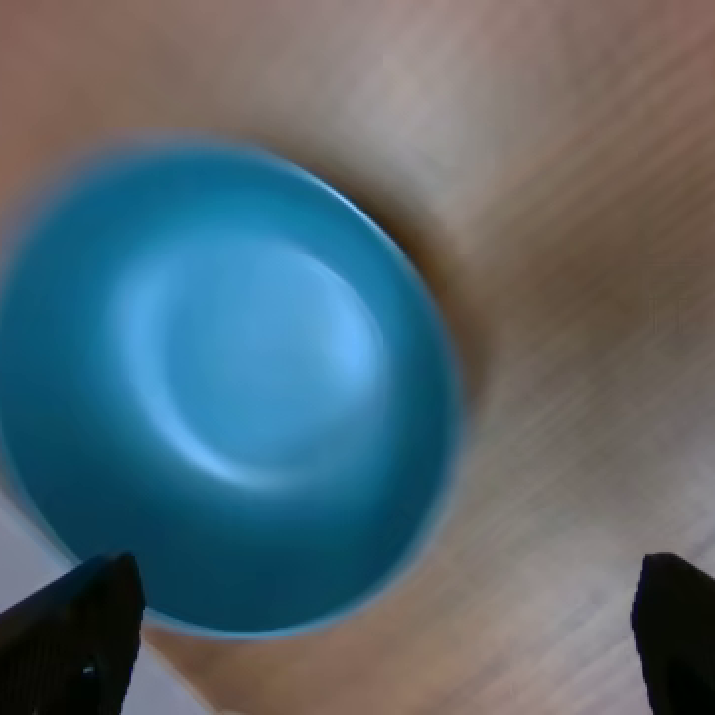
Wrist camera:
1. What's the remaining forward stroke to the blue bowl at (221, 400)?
Looks like 17.6 centimetres.
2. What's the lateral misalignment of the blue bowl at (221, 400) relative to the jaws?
6.9 centimetres left, more or less.
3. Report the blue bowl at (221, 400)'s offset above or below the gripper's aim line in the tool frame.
Move 6.4 centimetres down.
